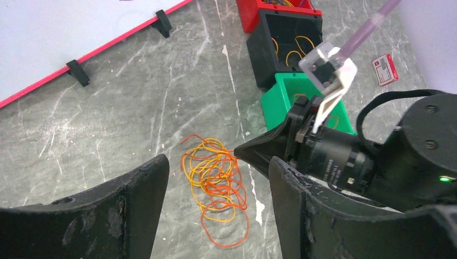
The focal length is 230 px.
**If the small red-and-white box near <383, 63> swapped spots with whatever lies at the centre of the frame, would the small red-and-white box near <383, 63> head right or left?**
left

**Panning which way, left or right, would carry the small red-and-white box near <383, 63> out of view before it ever reaches the centre?**
left

